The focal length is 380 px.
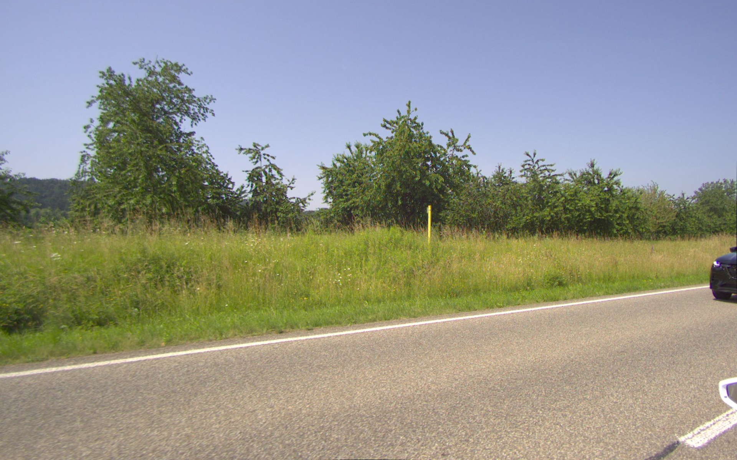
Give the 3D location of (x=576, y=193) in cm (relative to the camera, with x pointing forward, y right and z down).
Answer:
(2830, 1537, -286)

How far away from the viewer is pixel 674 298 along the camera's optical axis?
29.6 feet

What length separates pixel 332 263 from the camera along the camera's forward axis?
399 inches

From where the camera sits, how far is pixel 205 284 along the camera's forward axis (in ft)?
26.0

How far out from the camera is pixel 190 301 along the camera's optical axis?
7257 mm

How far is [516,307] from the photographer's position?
7.69 metres

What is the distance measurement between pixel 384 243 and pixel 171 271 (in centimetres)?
597

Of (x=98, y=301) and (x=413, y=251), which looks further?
(x=413, y=251)

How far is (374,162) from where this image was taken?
81.9ft

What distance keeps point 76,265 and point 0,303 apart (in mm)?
1657

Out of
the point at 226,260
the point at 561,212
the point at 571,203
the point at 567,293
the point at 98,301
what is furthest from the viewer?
the point at 571,203

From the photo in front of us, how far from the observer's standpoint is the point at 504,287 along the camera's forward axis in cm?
1093

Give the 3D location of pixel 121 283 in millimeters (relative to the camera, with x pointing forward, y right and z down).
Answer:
(6873, -4541, 887)

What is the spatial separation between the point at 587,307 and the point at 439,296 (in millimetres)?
3146

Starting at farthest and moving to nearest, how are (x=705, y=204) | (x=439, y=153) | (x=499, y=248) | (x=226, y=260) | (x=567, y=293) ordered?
(x=705, y=204) → (x=439, y=153) → (x=499, y=248) → (x=567, y=293) → (x=226, y=260)

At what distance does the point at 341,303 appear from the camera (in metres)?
8.33

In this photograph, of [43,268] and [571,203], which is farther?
[571,203]

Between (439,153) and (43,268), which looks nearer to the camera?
(43,268)

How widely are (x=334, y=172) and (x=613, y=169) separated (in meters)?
23.5

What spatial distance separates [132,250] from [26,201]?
31.6 ft

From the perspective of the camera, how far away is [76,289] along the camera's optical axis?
6.35 m

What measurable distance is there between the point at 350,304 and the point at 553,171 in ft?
90.7

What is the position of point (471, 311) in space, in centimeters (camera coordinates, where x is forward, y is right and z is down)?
(724, 192, 144)
